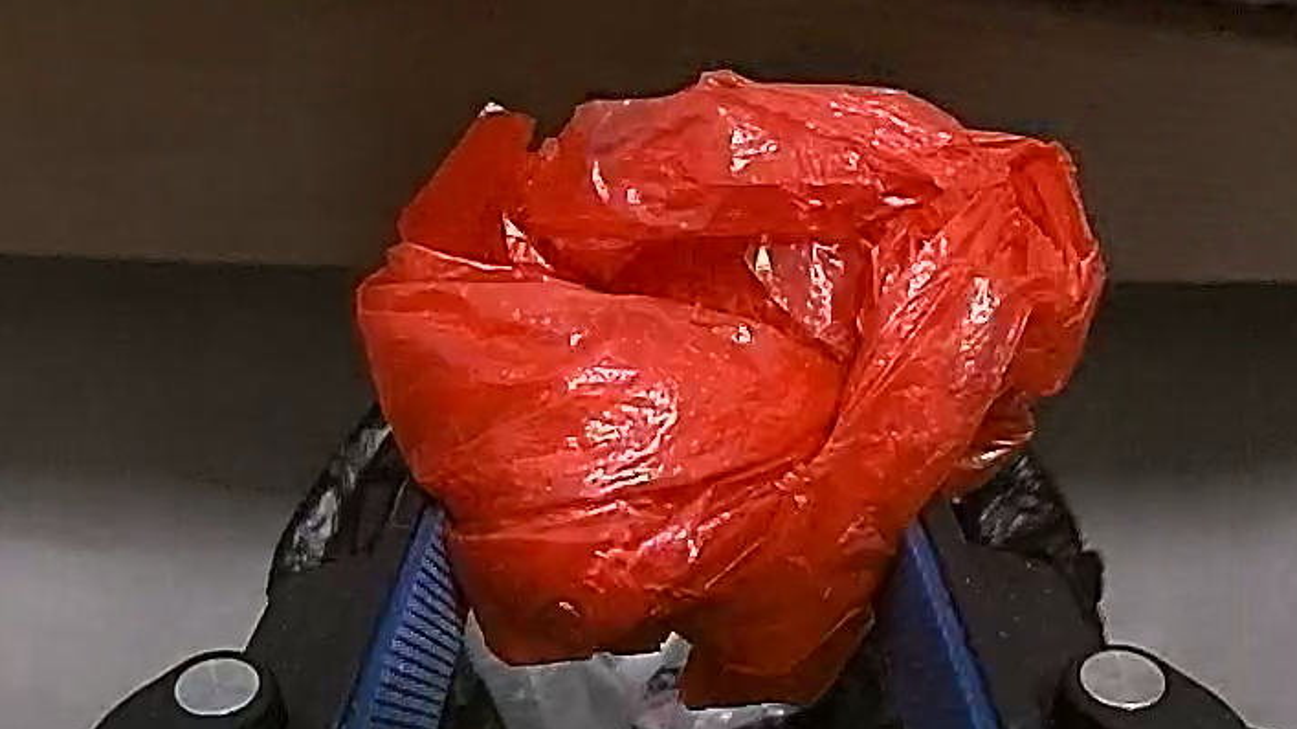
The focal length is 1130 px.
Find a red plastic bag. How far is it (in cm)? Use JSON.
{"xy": [677, 357], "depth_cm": 10.3}
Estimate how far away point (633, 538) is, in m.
0.096
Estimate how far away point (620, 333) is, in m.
0.104
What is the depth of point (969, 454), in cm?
10.8
